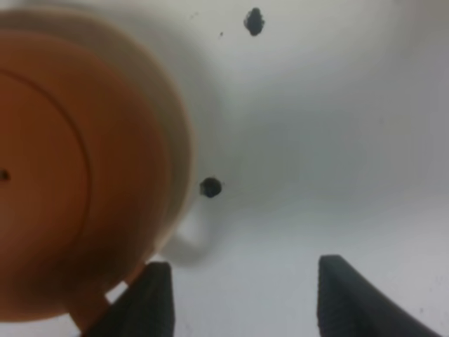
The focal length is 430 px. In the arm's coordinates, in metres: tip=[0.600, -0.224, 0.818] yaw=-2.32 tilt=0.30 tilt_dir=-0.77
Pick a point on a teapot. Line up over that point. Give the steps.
Teapot: at (63, 175)
Spot straight below the gripper: (225, 227)
Gap right in the picture ≈ -0.045 m
Gap up in the picture ≈ 0.029 m
Picture right, in the arm's axes = (cos(yaw), sin(yaw)) = (cos(-2.32), sin(-2.32)) = (-0.681, -0.732)
Picture up, in the arm's axes = (-sin(yaw), cos(yaw)) = (0.732, -0.681)
Move = gap right × picture right + gap up × picture up = -0.045 × (-0.681, -0.732) + 0.029 × (0.732, -0.681) = (0.052, 0.013) m
Target = tip + move = (0.600, -0.224) + (0.052, 0.013) = (0.652, -0.211) m
Length of the move = √(0.052² + 0.013²) = 0.054 m
Lined up to begin with (within 0.02 m)? 0.054 ≥ 0.02, so no
